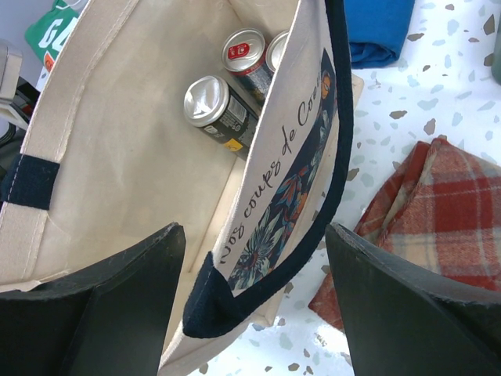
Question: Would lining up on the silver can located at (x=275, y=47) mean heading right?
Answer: Yes.

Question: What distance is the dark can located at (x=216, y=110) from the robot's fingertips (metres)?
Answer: Approximately 0.185 m.

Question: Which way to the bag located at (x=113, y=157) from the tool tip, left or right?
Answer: Left.

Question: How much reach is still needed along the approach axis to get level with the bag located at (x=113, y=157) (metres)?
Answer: Approximately 0.129 m.

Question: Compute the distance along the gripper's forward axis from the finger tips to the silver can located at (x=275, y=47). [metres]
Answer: Approximately 0.228 m.

